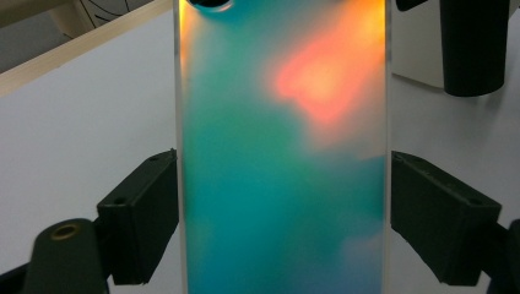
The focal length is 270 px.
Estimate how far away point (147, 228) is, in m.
0.070
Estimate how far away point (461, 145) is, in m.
0.218
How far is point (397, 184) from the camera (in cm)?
8.3
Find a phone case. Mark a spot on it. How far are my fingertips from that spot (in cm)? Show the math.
Where the fingertips would meet: pixel (282, 164), depth ≈ 11.4 cm
Phone case: pixel (282, 74), depth ≈ 8.3 cm
Ahead = object depth - fingertip depth = 8.3 - 11.4 = -3.1 cm
Right of the fingertips ≈ -0.3 cm
Down from the fingertips ≈ -3.0 cm
Distance = √(ahead² + right² + down²) = √((-3.1)² + (-0.3)² + (-3.0)²) = 4.3 cm
